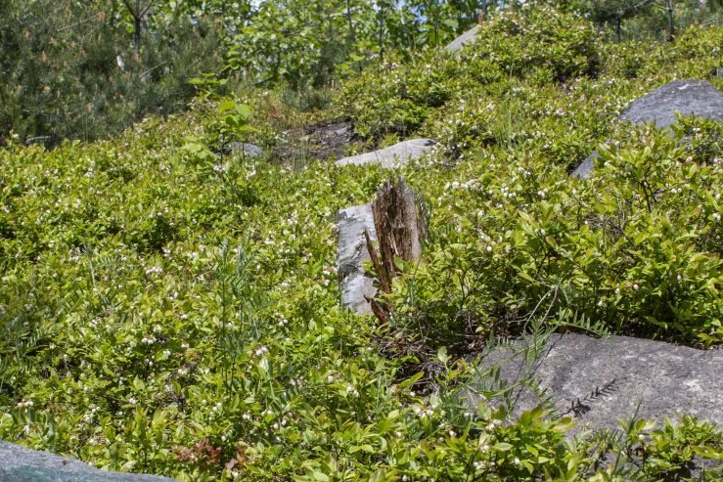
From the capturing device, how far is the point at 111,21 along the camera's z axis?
1413 centimetres

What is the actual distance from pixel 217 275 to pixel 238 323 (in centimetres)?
98

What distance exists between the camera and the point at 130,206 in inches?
310

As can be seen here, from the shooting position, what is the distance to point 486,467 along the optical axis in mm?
3613

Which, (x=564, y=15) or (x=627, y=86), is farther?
(x=564, y=15)

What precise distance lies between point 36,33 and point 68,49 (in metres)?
0.45

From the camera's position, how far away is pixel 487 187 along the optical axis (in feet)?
19.9

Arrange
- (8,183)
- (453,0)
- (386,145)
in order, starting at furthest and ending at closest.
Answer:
1. (453,0)
2. (386,145)
3. (8,183)

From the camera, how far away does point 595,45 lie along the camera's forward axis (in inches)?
504

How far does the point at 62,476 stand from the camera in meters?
2.80

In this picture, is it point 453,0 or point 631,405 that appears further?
point 453,0

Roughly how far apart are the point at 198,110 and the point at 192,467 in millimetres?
8634

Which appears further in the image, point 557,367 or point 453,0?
point 453,0

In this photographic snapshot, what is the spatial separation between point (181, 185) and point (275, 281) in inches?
103

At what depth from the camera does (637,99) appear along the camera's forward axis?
8.98 m

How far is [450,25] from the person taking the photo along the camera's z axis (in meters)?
22.0

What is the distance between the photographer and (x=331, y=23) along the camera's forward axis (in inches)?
866

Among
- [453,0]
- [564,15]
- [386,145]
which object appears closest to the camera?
[386,145]

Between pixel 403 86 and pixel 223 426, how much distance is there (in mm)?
8334

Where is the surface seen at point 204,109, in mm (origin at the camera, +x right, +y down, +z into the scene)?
(-1707, -1432, 12041)

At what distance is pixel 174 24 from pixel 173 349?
1103 cm

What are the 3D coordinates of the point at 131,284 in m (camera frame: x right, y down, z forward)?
(-1.27, 0.24, 6.03)

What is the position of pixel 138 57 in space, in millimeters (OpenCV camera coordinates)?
(-2812, -2307, 13956)
